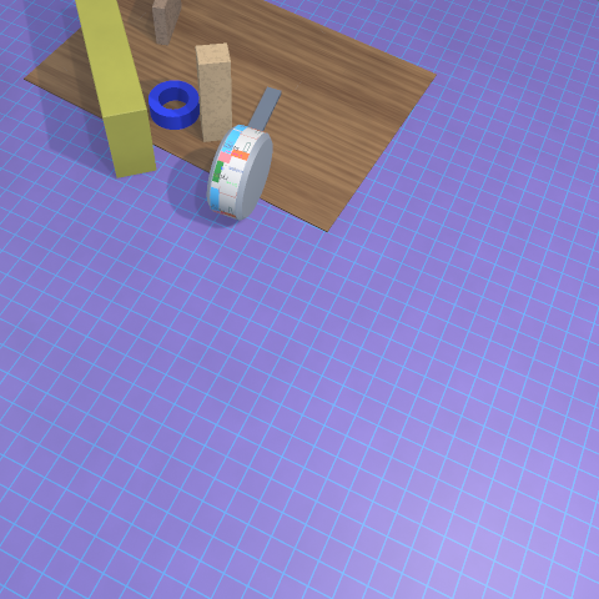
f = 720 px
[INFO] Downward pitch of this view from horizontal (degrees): 60
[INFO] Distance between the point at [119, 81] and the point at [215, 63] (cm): 9.2
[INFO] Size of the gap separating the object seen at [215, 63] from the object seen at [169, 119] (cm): 0.8
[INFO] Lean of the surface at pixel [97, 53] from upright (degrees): 90
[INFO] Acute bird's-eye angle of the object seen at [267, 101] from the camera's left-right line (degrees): 72
